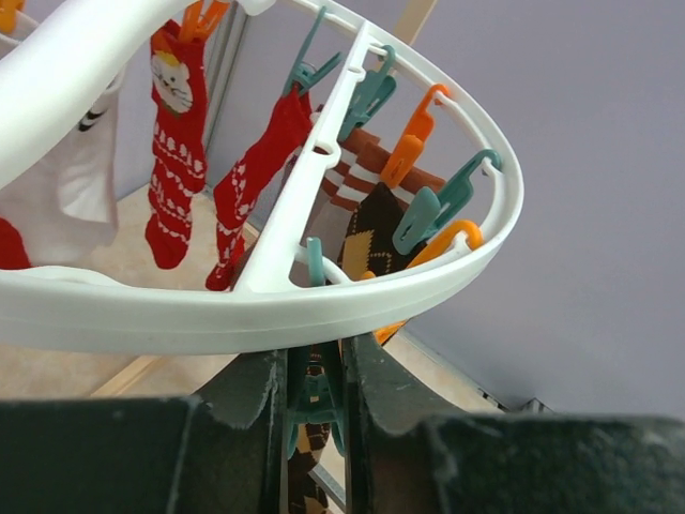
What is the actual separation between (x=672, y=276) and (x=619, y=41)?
305 millimetres

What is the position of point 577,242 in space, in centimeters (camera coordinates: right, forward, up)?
(31.7, 64.1, 2.0)

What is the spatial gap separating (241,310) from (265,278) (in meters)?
0.019

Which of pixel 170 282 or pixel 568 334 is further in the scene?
pixel 568 334

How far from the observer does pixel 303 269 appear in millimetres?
135

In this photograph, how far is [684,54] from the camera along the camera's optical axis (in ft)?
1.622

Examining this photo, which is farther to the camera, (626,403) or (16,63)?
(626,403)

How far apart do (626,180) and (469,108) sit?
0.426m

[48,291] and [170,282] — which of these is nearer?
[48,291]

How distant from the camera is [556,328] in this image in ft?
2.363

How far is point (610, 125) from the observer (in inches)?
21.88

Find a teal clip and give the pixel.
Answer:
(316,402)

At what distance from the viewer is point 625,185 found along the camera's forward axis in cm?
58.1

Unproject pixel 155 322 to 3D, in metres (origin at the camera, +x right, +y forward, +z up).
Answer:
(-0.039, 0.095, -0.014)

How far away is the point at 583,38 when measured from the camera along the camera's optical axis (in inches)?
20.57

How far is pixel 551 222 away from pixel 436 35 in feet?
0.949

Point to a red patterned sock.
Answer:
(173, 161)

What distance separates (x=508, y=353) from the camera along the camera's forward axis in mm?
781

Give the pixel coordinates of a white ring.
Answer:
(125, 316)

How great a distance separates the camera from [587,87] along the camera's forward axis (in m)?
0.546
